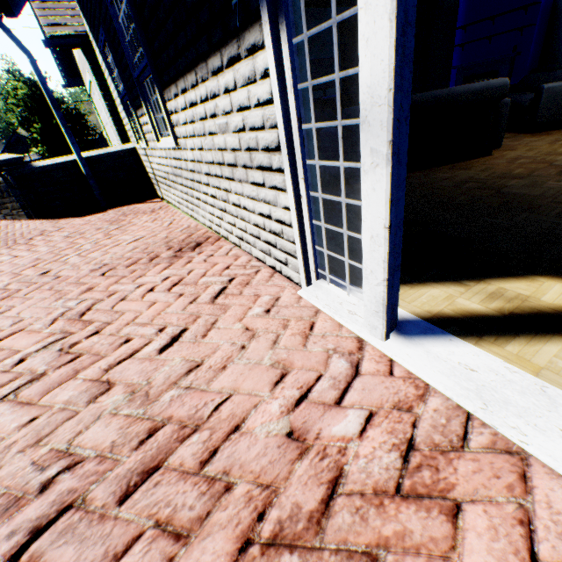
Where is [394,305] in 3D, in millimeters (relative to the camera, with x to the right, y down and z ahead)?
(589, 125, 1455)

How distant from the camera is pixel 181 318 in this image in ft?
6.95

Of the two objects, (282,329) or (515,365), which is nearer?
(515,365)

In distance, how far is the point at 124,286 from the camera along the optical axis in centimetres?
270

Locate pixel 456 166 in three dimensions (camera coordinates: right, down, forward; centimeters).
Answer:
(261, -171, 418)

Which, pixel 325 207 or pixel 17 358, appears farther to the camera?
pixel 325 207

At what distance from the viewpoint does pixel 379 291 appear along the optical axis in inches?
52.8

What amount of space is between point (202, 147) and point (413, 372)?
8.37ft

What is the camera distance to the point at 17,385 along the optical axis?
175 cm

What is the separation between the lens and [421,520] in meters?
0.94

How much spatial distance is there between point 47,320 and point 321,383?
2.34 metres

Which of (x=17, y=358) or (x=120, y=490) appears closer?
(x=120, y=490)

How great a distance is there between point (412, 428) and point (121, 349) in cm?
179

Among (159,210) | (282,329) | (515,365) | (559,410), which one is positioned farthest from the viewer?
(159,210)

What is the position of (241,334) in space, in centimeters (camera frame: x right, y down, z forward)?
(-26, 35, 187)

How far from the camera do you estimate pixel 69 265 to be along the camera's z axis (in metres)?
3.37

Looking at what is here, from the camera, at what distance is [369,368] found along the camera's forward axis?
1.49 metres

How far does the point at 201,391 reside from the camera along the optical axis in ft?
4.97

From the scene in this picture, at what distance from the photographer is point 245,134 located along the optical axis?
187cm

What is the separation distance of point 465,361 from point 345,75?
9.28 metres

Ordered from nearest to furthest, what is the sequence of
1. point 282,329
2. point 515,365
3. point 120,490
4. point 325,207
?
point 120,490
point 515,365
point 282,329
point 325,207

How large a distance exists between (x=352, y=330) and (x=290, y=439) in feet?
2.20

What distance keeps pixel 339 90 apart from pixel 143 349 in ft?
30.9
